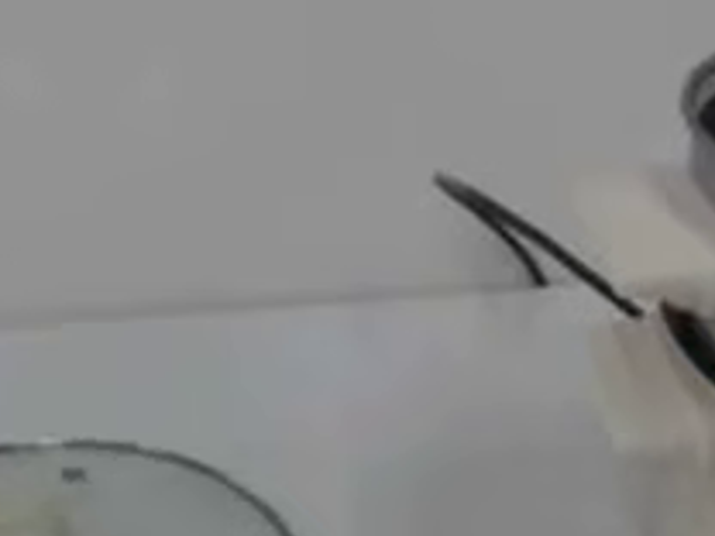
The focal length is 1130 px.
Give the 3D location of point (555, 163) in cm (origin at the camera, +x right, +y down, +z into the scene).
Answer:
(12.4, -6.6, 72.8)

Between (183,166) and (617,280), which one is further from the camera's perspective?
(183,166)

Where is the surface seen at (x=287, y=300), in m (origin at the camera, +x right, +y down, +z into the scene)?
(-0.048, 0.022, 0.754)

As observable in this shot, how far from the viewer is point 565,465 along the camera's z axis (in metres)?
0.586

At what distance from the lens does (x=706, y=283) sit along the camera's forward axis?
340mm

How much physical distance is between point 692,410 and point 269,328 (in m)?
0.392

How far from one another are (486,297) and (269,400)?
0.176 m

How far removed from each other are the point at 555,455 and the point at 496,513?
60mm

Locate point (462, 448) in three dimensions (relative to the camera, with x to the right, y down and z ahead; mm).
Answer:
(55, 96, 604)

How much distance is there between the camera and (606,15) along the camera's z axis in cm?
69.1

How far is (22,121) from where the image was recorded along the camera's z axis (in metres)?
0.690

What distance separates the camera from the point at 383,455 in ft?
1.969

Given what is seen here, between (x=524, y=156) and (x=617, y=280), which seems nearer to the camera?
(x=617, y=280)

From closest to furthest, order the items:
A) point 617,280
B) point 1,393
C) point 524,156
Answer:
point 617,280 → point 1,393 → point 524,156

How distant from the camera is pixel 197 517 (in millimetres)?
550

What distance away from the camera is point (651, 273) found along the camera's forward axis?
34.5 centimetres

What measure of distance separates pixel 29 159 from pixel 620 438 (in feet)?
1.482

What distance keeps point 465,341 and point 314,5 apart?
0.223m

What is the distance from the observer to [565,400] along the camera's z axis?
0.643m

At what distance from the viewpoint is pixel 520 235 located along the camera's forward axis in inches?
28.41

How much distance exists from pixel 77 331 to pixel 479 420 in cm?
27.7

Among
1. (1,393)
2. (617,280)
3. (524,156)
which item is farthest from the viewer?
(524,156)
